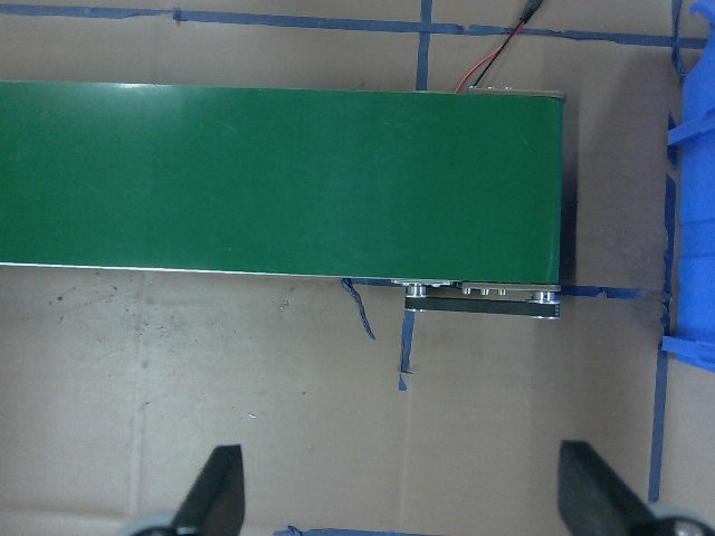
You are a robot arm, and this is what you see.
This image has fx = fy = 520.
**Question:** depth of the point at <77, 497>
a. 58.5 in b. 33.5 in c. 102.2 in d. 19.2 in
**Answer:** d

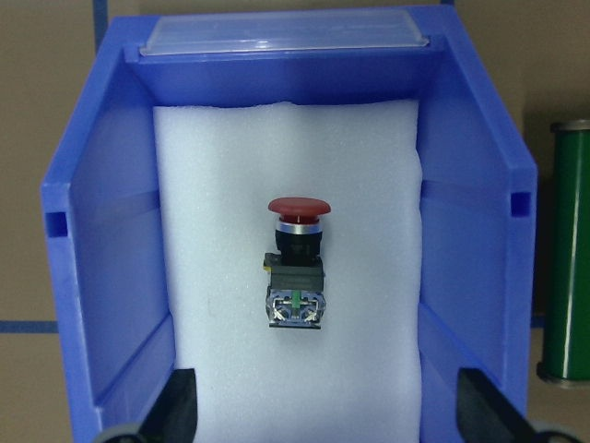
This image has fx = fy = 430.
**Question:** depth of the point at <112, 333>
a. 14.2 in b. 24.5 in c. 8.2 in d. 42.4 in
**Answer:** c

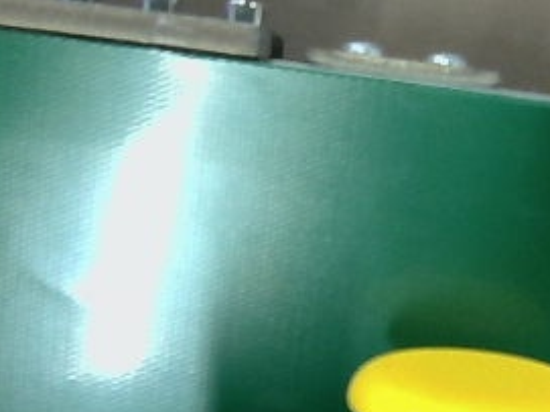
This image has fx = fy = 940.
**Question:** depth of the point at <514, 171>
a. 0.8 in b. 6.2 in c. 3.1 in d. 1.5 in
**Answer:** b

